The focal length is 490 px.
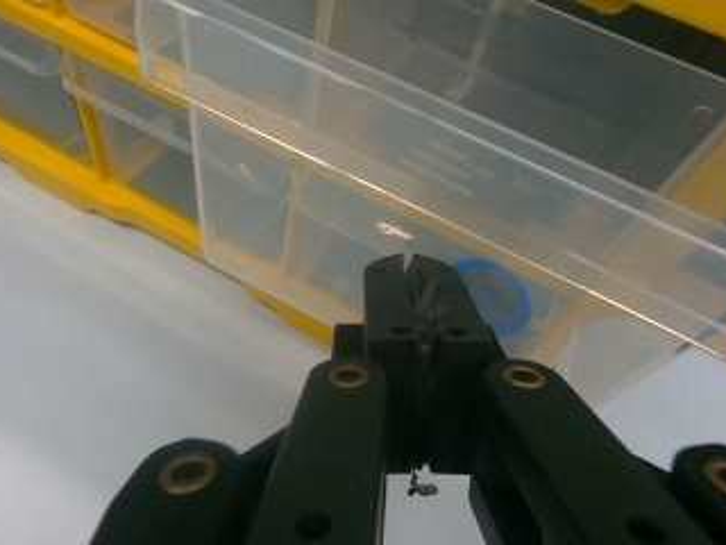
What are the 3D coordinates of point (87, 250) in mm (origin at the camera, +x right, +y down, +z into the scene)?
(-160, -12, 282)

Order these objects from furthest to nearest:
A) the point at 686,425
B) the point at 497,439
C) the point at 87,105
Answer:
the point at 686,425 > the point at 87,105 > the point at 497,439

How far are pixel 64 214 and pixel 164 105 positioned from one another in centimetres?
13.3

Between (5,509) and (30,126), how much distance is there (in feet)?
0.67

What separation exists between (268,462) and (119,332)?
22.4 cm

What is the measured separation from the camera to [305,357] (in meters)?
0.27

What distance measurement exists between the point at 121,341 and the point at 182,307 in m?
0.04

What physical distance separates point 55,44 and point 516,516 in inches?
9.92

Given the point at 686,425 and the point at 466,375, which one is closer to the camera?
the point at 466,375

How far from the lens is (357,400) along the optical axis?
0.07 meters

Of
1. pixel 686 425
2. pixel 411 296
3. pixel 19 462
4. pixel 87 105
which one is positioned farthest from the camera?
pixel 686 425

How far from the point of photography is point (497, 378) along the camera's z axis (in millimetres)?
72

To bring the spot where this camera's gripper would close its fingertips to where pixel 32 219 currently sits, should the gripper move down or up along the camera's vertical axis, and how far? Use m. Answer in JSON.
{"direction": "up", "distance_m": 0.038}

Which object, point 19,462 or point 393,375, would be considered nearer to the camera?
point 393,375

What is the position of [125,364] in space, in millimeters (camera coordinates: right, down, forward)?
(-121, 47, 249)

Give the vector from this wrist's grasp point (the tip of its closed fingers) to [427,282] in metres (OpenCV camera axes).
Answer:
(0.006, -0.004, -0.007)

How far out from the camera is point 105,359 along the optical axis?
9.75 inches

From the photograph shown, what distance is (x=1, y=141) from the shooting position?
28.5 centimetres

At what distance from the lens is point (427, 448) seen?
83 millimetres

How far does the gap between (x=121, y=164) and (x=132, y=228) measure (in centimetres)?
4.5

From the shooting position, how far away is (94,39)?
204 mm

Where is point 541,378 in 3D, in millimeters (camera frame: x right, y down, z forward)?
(26, 15, 72)

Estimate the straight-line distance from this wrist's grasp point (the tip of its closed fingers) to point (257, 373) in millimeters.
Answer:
168

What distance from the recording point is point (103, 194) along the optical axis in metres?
0.28

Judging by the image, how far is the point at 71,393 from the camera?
0.23 m

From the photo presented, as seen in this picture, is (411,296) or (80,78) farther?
(80,78)

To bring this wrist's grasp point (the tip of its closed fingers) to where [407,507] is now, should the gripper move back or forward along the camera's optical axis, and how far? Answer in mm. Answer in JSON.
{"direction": "forward", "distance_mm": 124}
